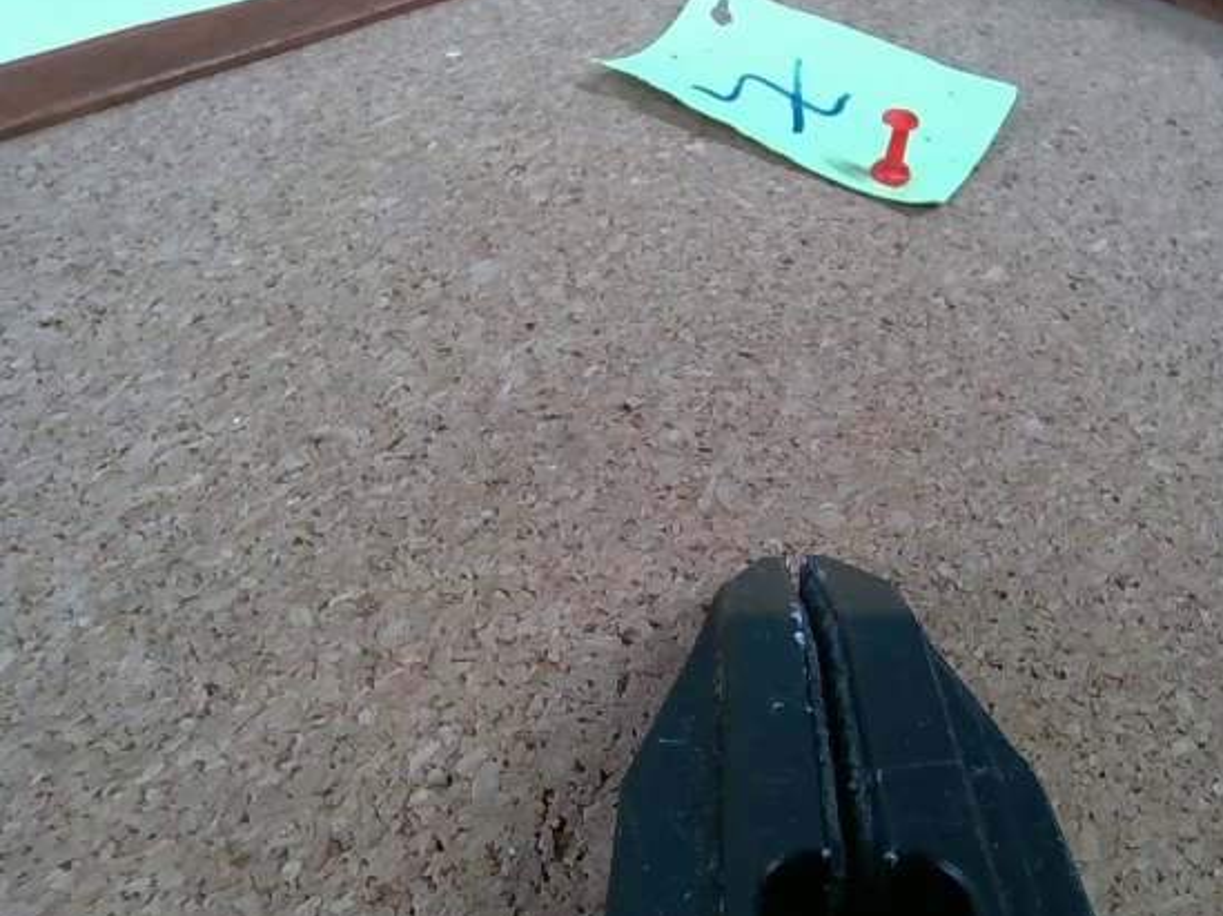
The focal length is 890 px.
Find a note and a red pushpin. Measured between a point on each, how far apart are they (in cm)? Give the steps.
Note: pixel (794, 79), depth ~ 18.3 cm
Red pushpin: pixel (887, 168), depth ~ 16.8 cm
Difference in the image plane ~ 3.0 cm
Depth difference = 18.3 - 16.8 = 1.5 cm
Straight-line distance = sqrt(difference in the image plane**2 + depth difference**2) = sqrt(3.0**2 + 1.5**2) = 3.4 cm
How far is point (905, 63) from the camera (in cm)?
19.2
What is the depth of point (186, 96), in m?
0.159
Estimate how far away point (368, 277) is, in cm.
13.5
